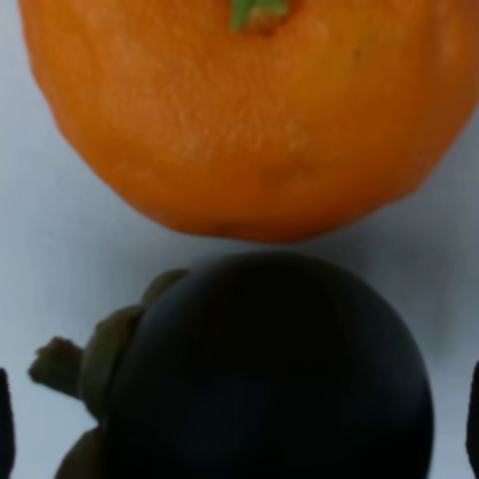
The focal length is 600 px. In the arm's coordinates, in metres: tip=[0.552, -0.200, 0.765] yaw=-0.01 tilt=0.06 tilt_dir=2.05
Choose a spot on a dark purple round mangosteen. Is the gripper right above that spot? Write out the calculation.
Dark purple round mangosteen: pixel (267, 368)
Spot straight below the gripper: (241, 324)
Error right in the image ≈ 0.004 m
Error up in the image ≈ 0.018 m (as if seen from straight overhead; perspective puts the point's pixel below the landing spot)
Image right, in the arm's axes = (cos(yaw), sin(yaw)) = (cos(-0.01), sin(-0.01)) = (1.000, -0.010)
Image up, in the arm's axes = (-sin(yaw), cos(yaw)) = (0.010, 1.000)
Move = error right × image right + error up × image up = 0.004 × (1.000, -0.010) + 0.018 × (0.010, 1.000) = (0.004, 0.018) m
Target = tip + move = (0.552, -0.200) + (0.004, 0.018) = (0.556, -0.182) m
Distance to move = √(0.004² + 0.018²) = 0.018 m
Lined up (within 0.02 m)? 0.018 < 0.02, so yes
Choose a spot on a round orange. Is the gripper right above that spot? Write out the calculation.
Round orange: pixel (253, 107)
Spot straight below the gripper: (241, 324)
Error right in the image ≈ 0.000 m
Error up in the image ≈ 0.058 m
Image right, in the arm's axes = (cos(yaw), sin(yaw)) = (cos(-0.01), sin(-0.01)) = (1.000, -0.010)
Image up, in the arm's axes = (-sin(yaw), cos(yaw)) = (0.010, 1.000)
Move = error right × image right + error up × image up = 0.000 × (1.000, -0.010) + 0.058 × (0.010, 1.000) = (0.001, 0.058) m
Target = tip + move = (0.552, -0.200) + (0.001, 0.058) = (0.553, -0.142) m
Distance to move = √(0.001² + 0.058²) = 0.058 m
Lined up (within 0.02 m)? 0.058 ≥ 0.02, so no
